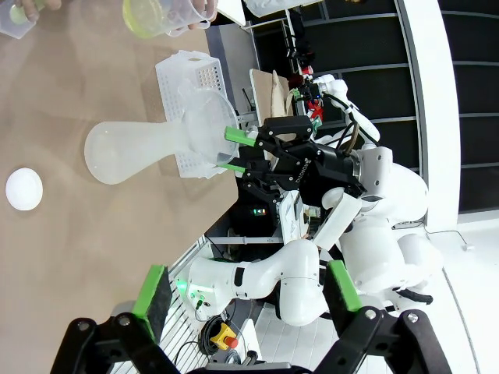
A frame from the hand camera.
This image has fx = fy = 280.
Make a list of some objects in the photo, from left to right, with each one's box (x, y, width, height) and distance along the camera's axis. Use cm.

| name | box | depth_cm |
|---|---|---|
| white plastic bottle | [84, 120, 105, 65] | 44.4 |
| white plastic basket | [156, 51, 71, 127] | 72.6 |

